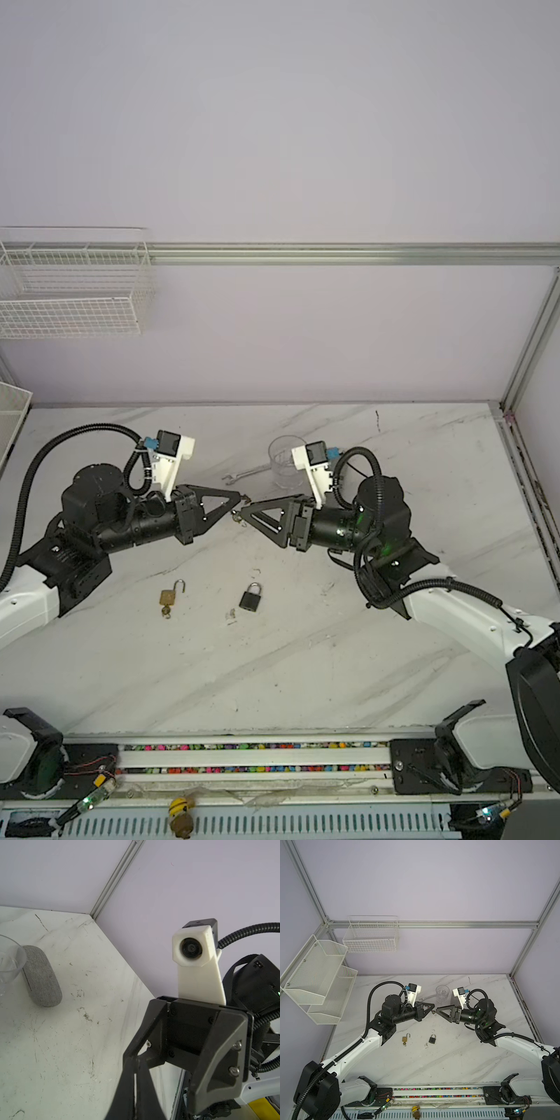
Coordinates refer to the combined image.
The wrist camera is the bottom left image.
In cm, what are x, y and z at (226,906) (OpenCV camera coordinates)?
(31.4, -25.0, 57.8)

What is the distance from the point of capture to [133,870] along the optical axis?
656 mm

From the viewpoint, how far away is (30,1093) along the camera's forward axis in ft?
0.852

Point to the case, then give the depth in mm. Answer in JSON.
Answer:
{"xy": [42, 980], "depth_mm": 348}

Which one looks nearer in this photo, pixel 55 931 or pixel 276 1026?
pixel 276 1026

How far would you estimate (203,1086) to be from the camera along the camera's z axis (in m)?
0.100

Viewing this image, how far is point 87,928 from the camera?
0.659 m

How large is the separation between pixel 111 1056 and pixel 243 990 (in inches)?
12.93

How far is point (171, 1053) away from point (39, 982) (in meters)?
0.309

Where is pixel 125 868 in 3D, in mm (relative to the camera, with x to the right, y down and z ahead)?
(-63, -441, 658)

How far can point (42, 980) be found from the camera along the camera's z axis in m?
0.349

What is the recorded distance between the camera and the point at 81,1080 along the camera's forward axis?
324 mm

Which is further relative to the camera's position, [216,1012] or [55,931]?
[55,931]

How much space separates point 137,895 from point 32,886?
0.387 meters

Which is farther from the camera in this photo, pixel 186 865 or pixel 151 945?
pixel 151 945

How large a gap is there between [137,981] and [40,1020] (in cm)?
41.7

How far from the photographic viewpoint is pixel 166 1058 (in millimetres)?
181

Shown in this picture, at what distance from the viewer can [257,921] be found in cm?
55.8
